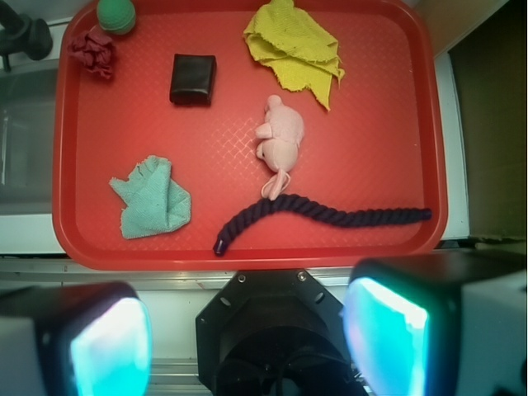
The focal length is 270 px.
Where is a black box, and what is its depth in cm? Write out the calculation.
Position in the image: (194, 80)
Endpoints: (192, 106), (193, 55)
Span in pixels = √((193 - 192)² + (106 - 55)²) = 51 px
True span ≈ 4.8 cm
Depth = focal length × true span / span in pixels = 270 × 4.8 / 51 = 25.4 cm
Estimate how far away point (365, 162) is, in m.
0.284
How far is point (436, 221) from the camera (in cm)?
27.1
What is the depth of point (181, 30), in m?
0.289
